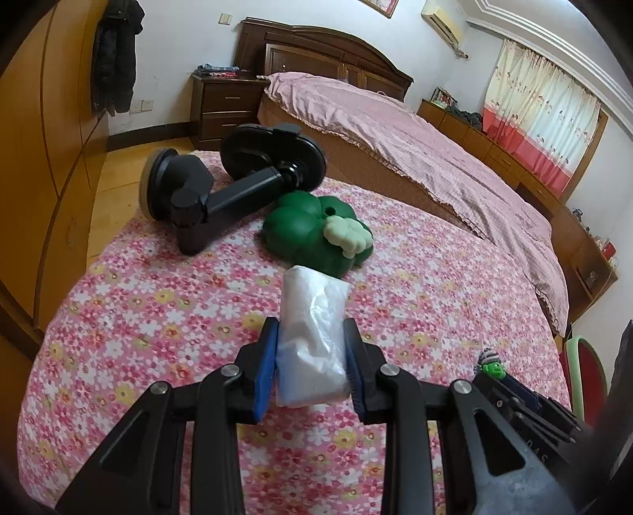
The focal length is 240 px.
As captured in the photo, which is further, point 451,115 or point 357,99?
point 451,115

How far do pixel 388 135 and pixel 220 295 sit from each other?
1.05 metres

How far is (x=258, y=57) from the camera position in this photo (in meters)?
1.26

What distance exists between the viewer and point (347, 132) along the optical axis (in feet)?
3.04

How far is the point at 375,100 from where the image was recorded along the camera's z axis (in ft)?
5.24

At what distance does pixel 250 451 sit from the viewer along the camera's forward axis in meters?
0.09

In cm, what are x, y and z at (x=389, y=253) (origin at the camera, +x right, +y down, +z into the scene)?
(7.4, -0.9, 23.2)

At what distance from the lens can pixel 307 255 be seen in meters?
0.17

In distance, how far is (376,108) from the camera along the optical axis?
4.778 ft

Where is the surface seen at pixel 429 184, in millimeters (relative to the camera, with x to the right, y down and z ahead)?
(403, -273, 753)

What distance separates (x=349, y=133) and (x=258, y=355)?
103.1cm

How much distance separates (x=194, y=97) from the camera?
117.7cm

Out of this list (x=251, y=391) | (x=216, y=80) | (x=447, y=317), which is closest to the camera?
(x=251, y=391)

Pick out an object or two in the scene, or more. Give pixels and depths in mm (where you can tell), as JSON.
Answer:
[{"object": "white plastic bag", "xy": [313, 293], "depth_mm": 113}, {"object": "floral tablecloth", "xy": [150, 301], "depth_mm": 127}, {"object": "wooden wardrobe", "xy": [47, 158]}, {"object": "black suction-cup holder", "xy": [223, 193], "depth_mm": 161}, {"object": "pink cover", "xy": [395, 130]}, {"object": "green cloud-shaped toy", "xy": [313, 233], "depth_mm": 175}]

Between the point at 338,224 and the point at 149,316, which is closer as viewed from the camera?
the point at 149,316

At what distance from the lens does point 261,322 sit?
0.474ft

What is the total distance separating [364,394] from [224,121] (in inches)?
64.04

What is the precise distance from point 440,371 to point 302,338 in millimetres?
122
